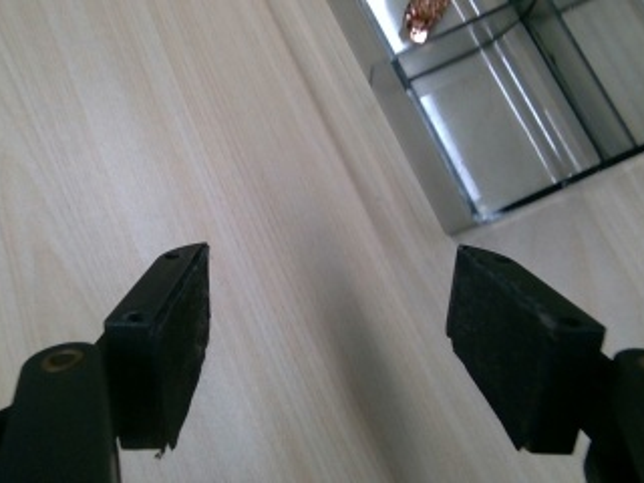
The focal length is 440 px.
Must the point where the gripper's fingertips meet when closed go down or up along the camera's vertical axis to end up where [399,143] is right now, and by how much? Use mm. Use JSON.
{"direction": "up", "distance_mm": 44}

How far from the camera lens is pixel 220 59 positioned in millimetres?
175

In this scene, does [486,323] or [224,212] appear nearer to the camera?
[486,323]

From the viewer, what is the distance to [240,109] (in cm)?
17.2

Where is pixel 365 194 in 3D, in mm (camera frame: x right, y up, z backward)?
(16, 18, -168)

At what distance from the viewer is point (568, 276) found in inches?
6.44

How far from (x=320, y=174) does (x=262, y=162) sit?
0.023 metres

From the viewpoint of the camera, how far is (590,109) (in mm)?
168

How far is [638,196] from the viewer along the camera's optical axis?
0.543 ft

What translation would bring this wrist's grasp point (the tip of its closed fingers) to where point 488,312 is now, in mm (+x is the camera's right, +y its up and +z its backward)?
(32, -7, 25)

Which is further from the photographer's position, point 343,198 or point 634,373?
point 343,198

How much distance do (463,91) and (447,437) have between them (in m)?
0.128

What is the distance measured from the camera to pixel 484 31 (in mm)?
172

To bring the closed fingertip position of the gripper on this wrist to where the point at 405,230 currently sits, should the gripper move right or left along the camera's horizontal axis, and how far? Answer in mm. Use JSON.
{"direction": "right", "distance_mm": 31}

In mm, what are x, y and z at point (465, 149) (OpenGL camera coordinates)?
(53, 34, -168)

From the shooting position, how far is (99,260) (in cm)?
16.6

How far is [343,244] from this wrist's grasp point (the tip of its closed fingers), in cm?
5.4

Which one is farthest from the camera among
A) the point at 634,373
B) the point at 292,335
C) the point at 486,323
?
the point at 292,335

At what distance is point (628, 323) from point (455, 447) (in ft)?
0.246

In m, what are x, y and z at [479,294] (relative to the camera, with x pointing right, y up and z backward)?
(0.031, -0.011, -0.090)

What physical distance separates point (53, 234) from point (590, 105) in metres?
0.212

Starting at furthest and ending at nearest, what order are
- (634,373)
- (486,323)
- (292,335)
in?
(292,335)
(486,323)
(634,373)

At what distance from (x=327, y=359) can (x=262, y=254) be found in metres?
0.046

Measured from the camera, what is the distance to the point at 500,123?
0.554 ft

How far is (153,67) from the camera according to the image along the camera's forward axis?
0.573ft

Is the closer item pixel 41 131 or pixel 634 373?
pixel 634 373

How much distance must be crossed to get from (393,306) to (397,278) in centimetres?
1.0
